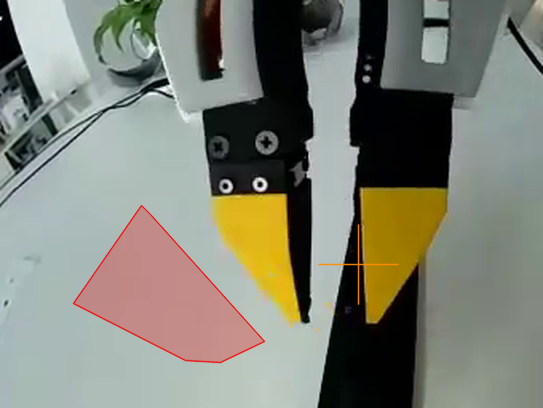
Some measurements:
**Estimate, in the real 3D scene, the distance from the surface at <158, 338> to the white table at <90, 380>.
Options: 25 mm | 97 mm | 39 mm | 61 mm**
61 mm

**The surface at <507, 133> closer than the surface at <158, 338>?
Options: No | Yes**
No

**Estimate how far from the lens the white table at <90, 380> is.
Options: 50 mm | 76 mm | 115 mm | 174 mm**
174 mm

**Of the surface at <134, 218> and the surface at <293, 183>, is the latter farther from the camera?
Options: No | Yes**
No

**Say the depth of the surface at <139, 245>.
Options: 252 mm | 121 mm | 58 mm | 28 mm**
252 mm

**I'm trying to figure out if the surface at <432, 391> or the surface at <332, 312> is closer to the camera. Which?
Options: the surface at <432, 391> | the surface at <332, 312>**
the surface at <432, 391>

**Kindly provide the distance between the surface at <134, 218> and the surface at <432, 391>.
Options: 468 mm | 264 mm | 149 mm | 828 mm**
264 mm

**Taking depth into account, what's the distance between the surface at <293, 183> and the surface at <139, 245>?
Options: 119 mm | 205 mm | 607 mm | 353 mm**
205 mm

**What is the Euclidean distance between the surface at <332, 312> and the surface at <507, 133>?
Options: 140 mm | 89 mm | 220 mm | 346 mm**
220 mm

